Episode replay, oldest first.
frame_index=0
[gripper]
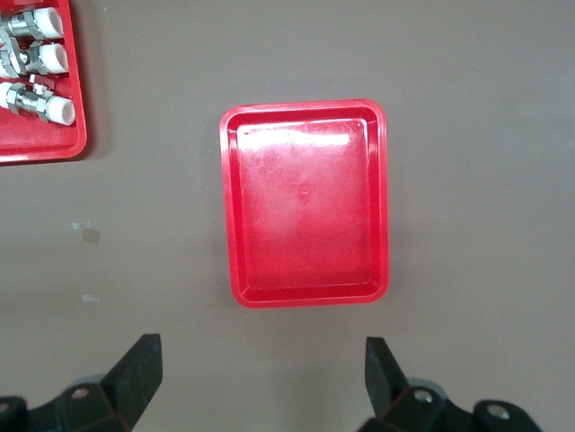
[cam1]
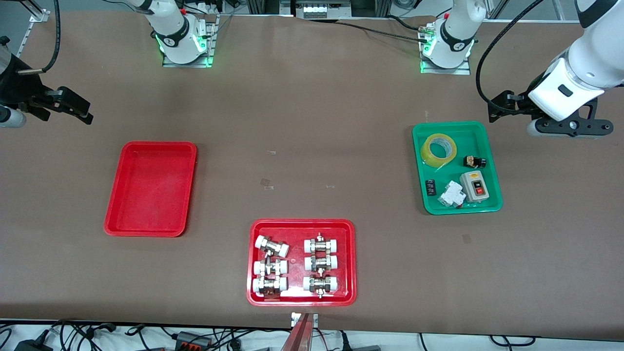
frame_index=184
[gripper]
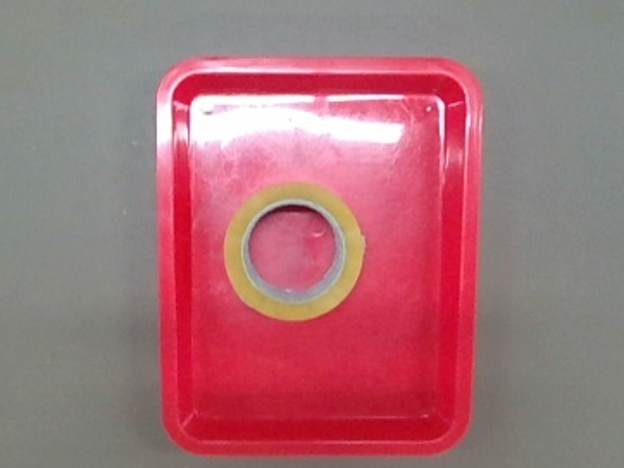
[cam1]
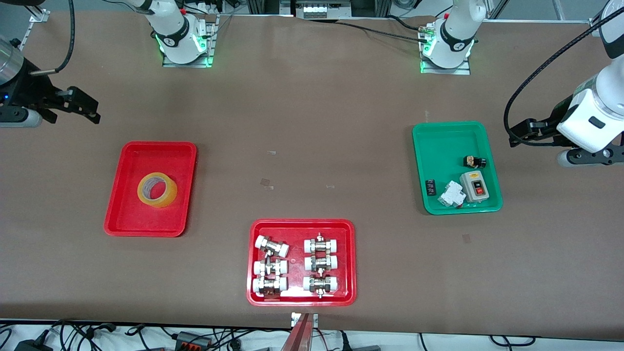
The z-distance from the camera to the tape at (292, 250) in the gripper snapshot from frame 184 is 0.580 m.
